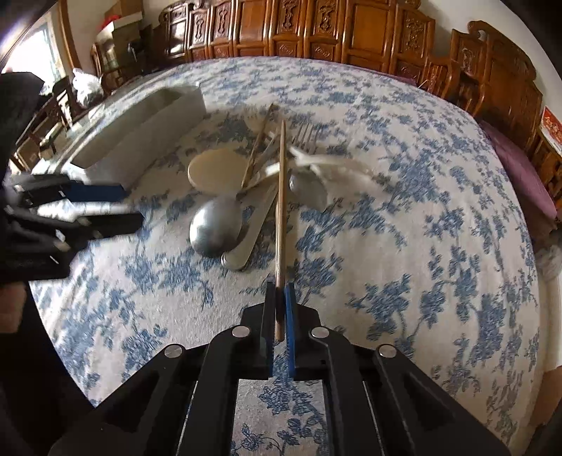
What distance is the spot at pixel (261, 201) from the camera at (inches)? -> Approx. 7.3 in.
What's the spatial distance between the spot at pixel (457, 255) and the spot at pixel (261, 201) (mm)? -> Approx. 189 mm.
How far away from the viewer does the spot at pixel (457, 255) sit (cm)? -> Approx. 14.8 cm.
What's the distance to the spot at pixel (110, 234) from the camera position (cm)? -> Approx. 10.6 cm.
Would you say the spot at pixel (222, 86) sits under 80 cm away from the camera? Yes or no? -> Yes.
